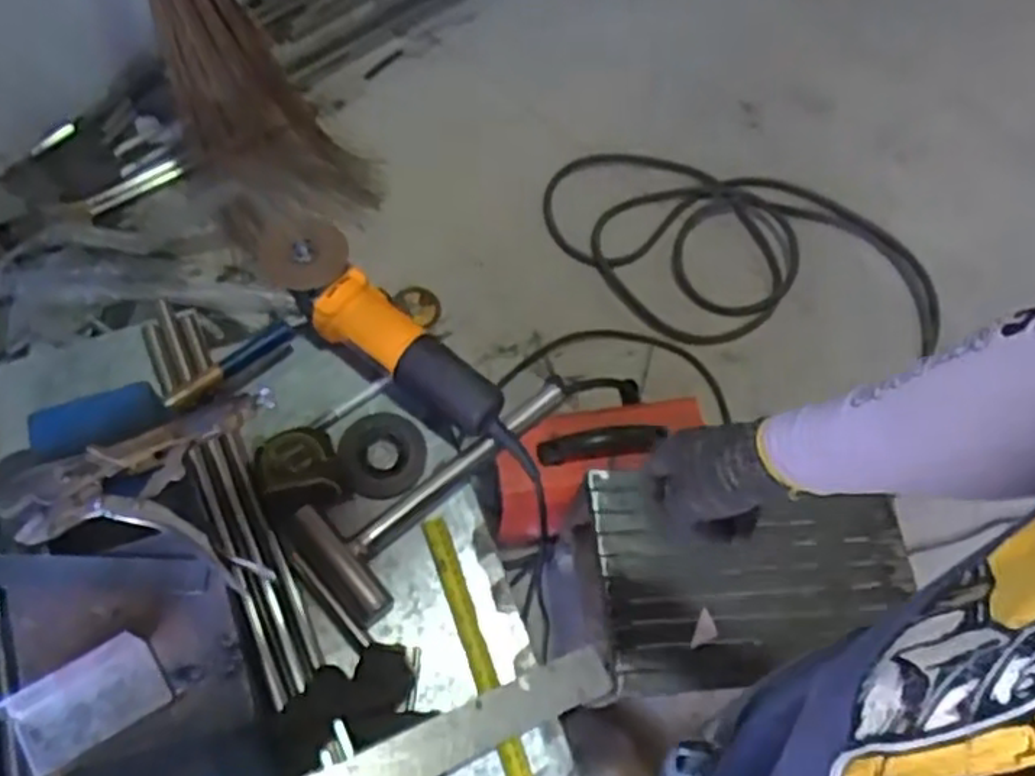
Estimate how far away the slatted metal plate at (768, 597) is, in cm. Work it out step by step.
Opposite edges: (583, 581), (913, 581)
Actual size across the view ≈ 37.2 cm
Apparent size = 913 − 583 = 330 px
Focal length ≈ 880 px
Depth = focal length × actual size / apparent size = 880 × 37.2 / 330 = 99.2 cm
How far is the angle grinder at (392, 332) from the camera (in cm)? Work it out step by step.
Opposite edges: (283, 222), (533, 469)
Actual size across the view ≈ 34.5 cm
Apparent size = √((533 − 283)² + (469 − 222)²) = 351 px
Depth = focal length × actual size / apparent size = 880 × 34.5 / 351 = 86.5 cm
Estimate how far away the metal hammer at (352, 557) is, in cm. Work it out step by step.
Opposite edges: (329, 602), (552, 381)
Actual size across the view ≈ 30.3 cm
Apparent size = √((552 − 329)² + (602 − 381)²) = 314 px
Depth = focal length × actual size / apparent size = 880 × 30.3 / 314 = 84.9 cm
